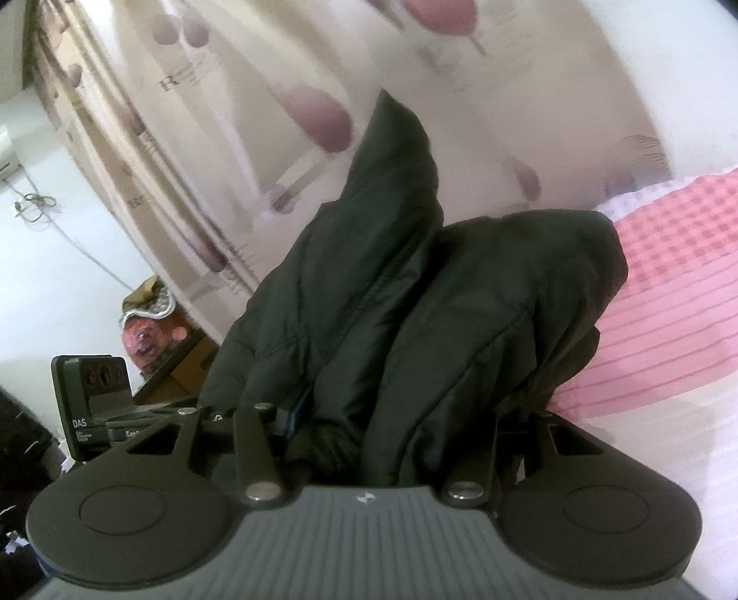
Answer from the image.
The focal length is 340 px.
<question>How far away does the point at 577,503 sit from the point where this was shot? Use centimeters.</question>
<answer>4.8 centimeters</answer>
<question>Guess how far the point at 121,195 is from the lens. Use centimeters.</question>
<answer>100.4 centimeters</answer>
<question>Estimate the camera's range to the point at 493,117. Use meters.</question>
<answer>0.384 meters</answer>
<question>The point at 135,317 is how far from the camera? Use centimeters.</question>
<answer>109.2 centimeters</answer>
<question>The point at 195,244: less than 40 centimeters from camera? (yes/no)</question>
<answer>no</answer>
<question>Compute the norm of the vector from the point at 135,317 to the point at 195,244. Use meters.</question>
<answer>0.485 meters</answer>
